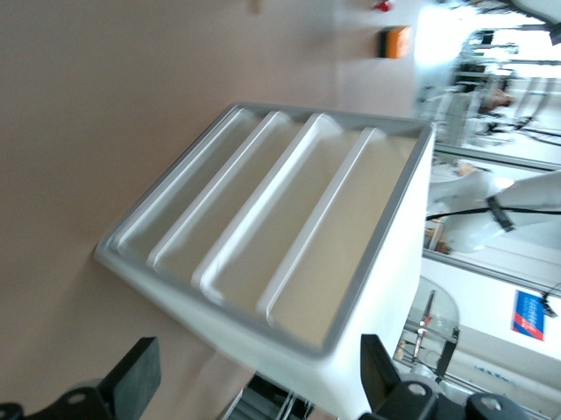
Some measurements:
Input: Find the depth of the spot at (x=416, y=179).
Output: 0.340 meters
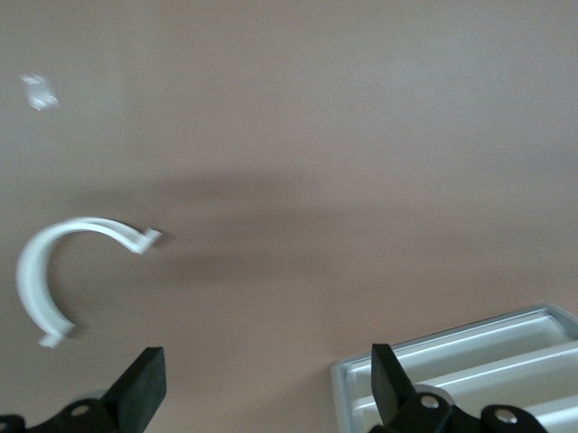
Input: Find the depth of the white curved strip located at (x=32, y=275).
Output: 0.407 meters
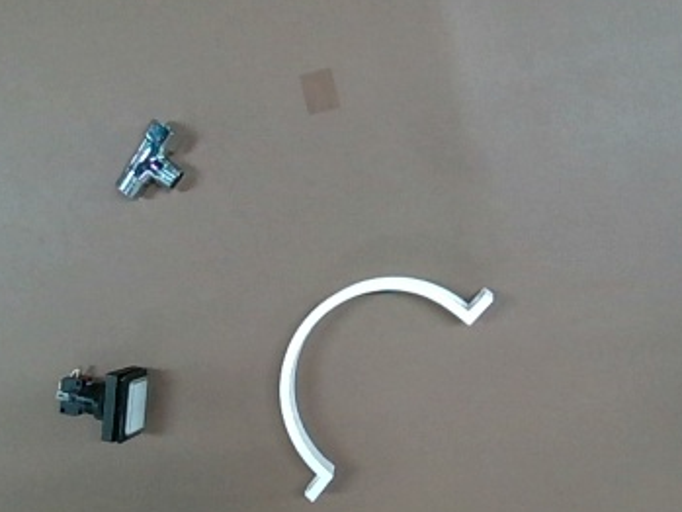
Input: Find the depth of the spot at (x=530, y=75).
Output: 0.541 meters
